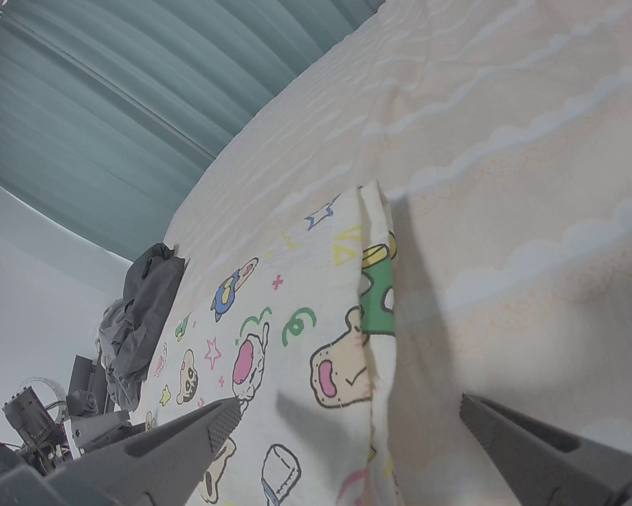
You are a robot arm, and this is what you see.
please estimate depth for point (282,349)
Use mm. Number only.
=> 105
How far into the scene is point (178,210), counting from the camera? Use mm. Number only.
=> 1409
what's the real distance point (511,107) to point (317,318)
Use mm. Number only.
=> 179
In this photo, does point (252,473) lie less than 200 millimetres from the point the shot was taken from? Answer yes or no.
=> yes
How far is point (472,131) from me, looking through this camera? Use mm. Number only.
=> 129
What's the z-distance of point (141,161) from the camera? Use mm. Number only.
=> 1480
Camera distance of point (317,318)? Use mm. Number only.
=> 96
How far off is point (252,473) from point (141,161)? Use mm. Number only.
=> 2021
